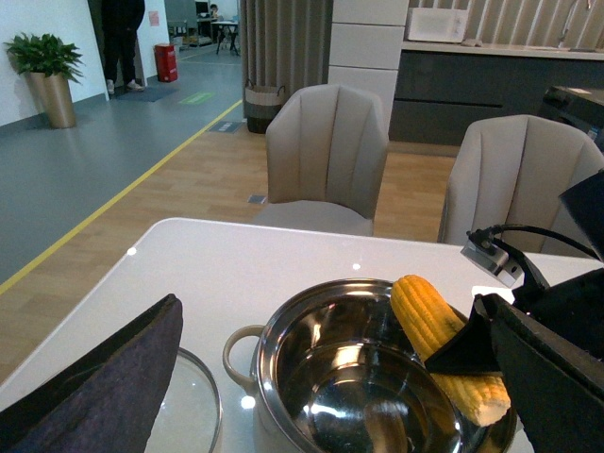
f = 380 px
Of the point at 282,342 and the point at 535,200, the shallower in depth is the point at 282,342.
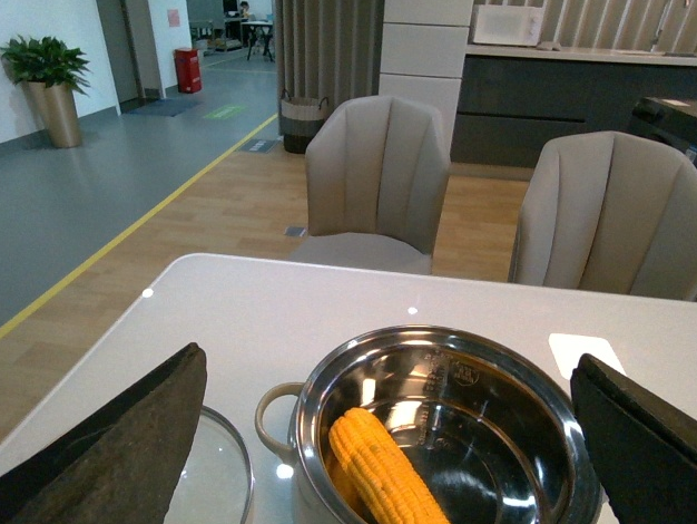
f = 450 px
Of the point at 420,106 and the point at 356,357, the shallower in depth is the point at 356,357.
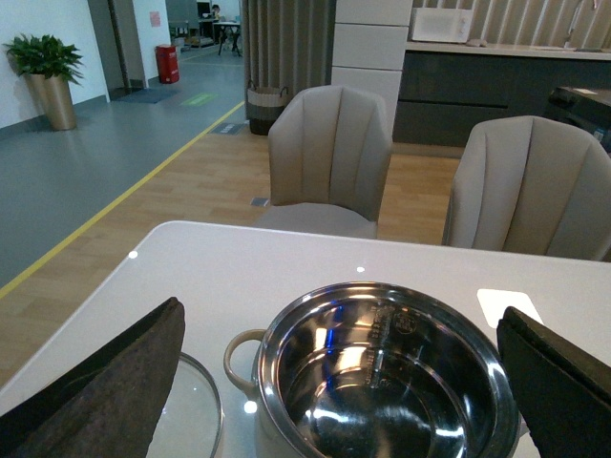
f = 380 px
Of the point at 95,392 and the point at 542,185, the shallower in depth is the point at 95,392.
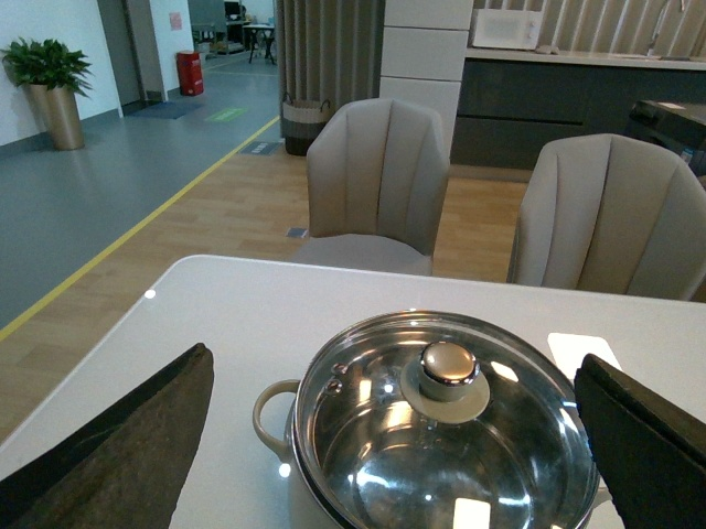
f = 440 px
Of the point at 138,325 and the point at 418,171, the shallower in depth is the point at 138,325.
